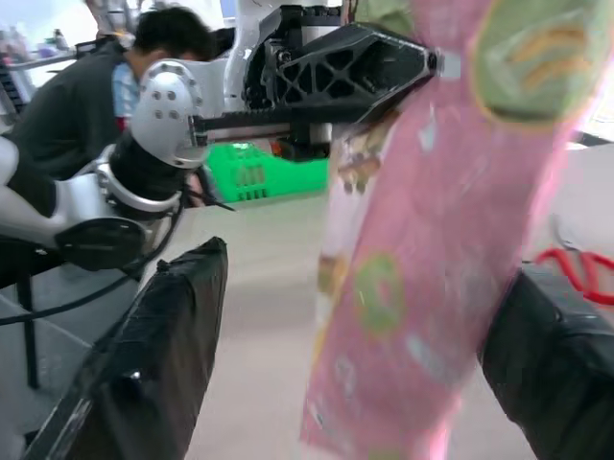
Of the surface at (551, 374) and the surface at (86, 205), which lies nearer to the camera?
the surface at (551, 374)
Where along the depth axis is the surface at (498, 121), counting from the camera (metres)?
approx. 0.064m
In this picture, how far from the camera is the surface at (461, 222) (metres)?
approx. 0.072m
